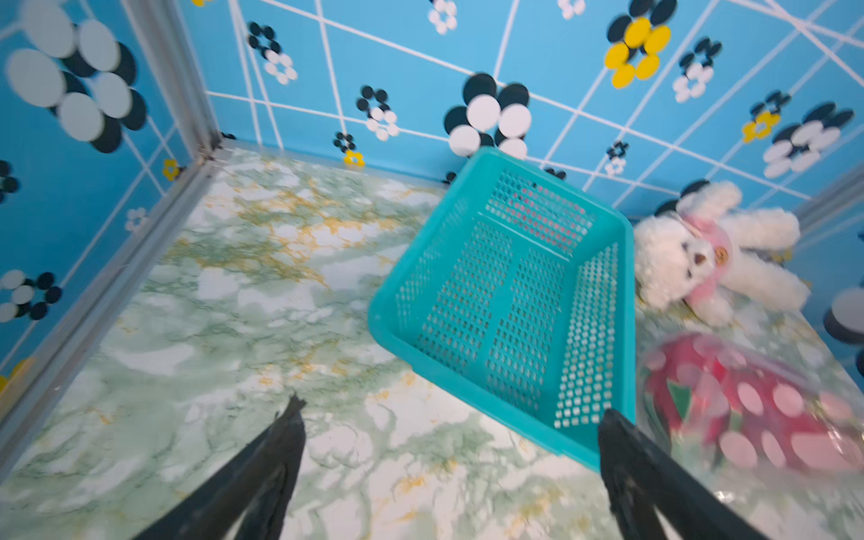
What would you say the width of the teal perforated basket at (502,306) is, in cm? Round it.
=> about 27 cm
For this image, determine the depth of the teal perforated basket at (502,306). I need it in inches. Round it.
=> about 18 in
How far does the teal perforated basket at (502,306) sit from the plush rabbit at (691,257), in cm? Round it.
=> about 31 cm
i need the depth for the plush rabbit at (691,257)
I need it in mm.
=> about 478 mm
